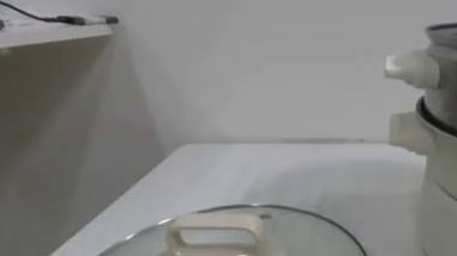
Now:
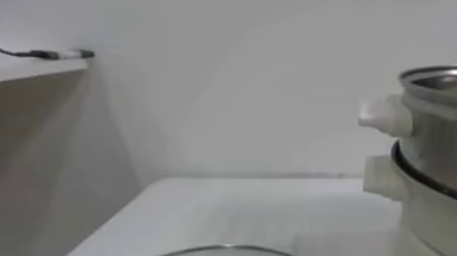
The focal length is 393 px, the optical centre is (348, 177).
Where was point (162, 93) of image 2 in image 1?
[185, 58]
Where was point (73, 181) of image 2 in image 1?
[103, 147]
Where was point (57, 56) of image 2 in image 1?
[83, 22]
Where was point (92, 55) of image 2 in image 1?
[116, 21]
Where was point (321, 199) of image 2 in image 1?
[343, 162]
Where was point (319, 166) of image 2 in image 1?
[340, 130]
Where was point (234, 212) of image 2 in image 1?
[258, 174]
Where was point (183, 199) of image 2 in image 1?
[208, 162]
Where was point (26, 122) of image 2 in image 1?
[57, 88]
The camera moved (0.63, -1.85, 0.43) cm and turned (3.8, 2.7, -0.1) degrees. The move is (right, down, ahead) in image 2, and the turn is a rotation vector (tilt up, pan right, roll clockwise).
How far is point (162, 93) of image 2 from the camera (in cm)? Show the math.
Match in image 1: (185, 58)
Lens distortion: small
Without the rotation = (185, 58) rotated by (-3.8, -2.7, 0.1) degrees = (166, 83)
Disparity in y = 83 - 93 = -10 px
Pixels from centre = 83 - 177 = -94 px
Depth = (focal length × move down - pixels from centre × move ahead) / disparity = (393 × (-1.85) - (-94) × 0.43) / (-10) = (-727.05 - (-40.42)) / (-10) = -686.63 / (-10) = 68.7 cm
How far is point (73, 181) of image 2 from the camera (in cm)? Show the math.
Match in image 1: (103, 147)
Lens distortion: small
Without the rotation = (103, 147) rotated by (-3.8, -2.7, 0.1) degrees = (77, 172)
Disparity in y = 172 - 181 = -9 px, too small to triangulate
Estimated depth ≈ 73.2 cm
